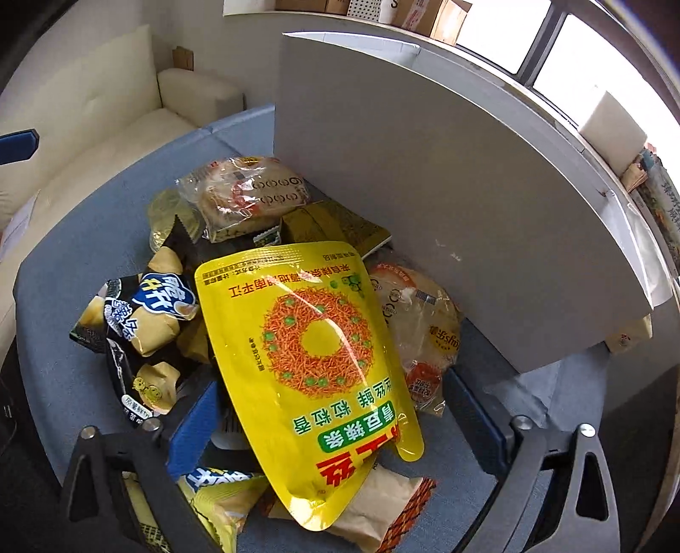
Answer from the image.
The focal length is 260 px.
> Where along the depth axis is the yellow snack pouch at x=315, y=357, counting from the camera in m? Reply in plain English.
The camera depth at the yellow snack pouch at x=315, y=357 is 0.104 metres.
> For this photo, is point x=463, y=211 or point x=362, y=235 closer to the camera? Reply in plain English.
Of point x=463, y=211 and point x=362, y=235, nearest the camera position is point x=463, y=211.
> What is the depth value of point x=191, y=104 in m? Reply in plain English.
Point x=191, y=104 lies at roughly 0.600 metres from the camera.
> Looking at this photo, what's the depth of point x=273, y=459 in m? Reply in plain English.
From the viewpoint of this photo, point x=273, y=459 is 0.084 metres away.
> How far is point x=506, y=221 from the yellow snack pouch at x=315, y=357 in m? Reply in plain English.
The distance from point x=506, y=221 to the yellow snack pouch at x=315, y=357 is 0.113 metres.
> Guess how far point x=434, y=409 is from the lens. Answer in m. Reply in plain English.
The depth of point x=434, y=409 is 0.132 metres.
